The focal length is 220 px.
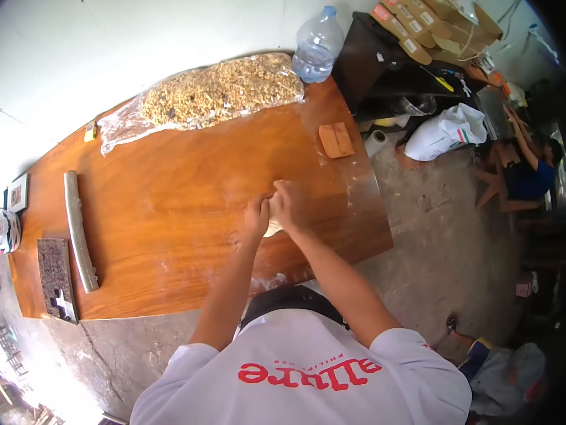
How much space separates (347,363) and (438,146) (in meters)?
1.67

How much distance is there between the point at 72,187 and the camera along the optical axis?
0.58 meters

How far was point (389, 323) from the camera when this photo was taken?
0.32 m

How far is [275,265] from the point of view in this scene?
715mm

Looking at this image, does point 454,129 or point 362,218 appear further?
point 454,129

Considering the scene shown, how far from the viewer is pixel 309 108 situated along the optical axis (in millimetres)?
753

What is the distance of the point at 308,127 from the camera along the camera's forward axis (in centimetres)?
75.6

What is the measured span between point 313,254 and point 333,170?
1.231 feet

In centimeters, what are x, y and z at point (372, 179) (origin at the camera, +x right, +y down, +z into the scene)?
(34.3, -12.6, 77.6)

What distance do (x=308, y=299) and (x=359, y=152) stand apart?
551 mm

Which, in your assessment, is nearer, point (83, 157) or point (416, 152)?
point (83, 157)

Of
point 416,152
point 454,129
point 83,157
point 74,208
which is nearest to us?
point 74,208

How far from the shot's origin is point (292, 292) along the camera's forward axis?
59.5 cm

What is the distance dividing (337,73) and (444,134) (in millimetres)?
900

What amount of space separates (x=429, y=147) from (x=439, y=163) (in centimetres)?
48.3

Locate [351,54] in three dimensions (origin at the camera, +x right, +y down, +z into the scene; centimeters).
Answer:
(31.3, -68.1, 73.1)

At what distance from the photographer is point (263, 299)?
1.829ft

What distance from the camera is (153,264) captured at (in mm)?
657

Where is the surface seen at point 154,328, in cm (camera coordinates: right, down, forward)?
(-99.6, 92.9, 132.3)

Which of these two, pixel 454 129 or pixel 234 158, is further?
pixel 454 129

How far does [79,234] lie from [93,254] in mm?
103

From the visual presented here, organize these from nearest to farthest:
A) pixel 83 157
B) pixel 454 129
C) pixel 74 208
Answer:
pixel 74 208 → pixel 83 157 → pixel 454 129

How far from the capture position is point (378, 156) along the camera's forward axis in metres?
1.61
